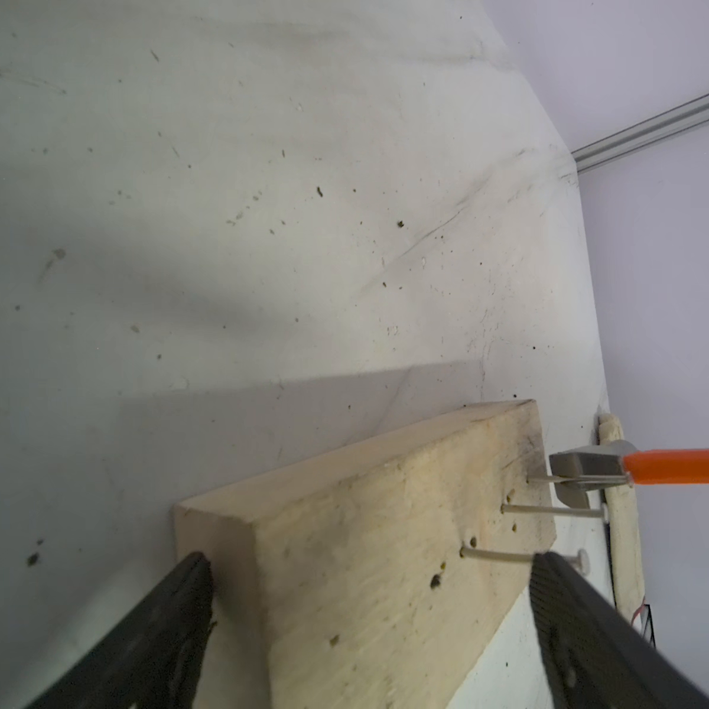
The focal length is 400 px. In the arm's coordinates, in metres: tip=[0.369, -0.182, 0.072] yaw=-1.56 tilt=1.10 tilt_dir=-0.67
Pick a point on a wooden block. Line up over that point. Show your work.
Wooden block: at (374, 527)
Where the gripper would land: (341, 568)
Offset right in the picture ≈ 0.013 m
Offset up in the picture ≈ 0.008 m
Picture right, in the arm's axes = (cos(yaw), sin(yaw)) = (cos(-1.56), sin(-1.56)) = (0.011, -1.000)
Picture up, in the arm's axes = (-sin(yaw), cos(yaw)) = (1.000, 0.011)
Move = offset right × picture right + offset up × picture up = 0.013 × (0.011, -1.000) + 0.008 × (1.000, 0.011) = (0.008, -0.013) m
New position = tip + move = (0.369, -0.182) + (0.008, -0.013) = (0.377, -0.195) m
Length of the move = √(0.008² + (-0.013)²) = 0.015 m
Lined up before moving (within 0.02 m)? 0.015 < 0.02, so yes
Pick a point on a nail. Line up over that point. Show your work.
Nail: at (540, 477)
Where the gripper would land: (341, 568)
Offset right in the picture ≈ 0.158 m
Offset up in the picture ≈ 0.021 m
Picture right, in the arm's axes = (cos(yaw), sin(yaw)) = (cos(-1.56), sin(-1.56)) = (0.011, -1.000)
Picture up, in the arm's axes = (-sin(yaw), cos(yaw)) = (1.000, 0.011)
Move = offset right × picture right + offset up × picture up = 0.158 × (0.011, -1.000) + 0.021 × (1.000, 0.011) = (0.023, -0.158) m
New position = tip + move = (0.369, -0.182) + (0.023, -0.158) = (0.392, -0.340) m
Length of the move = √(0.023² + (-0.158)²) = 0.160 m
Lined up before moving (within 0.02 m)? 0.160 ≥ 0.02, so no
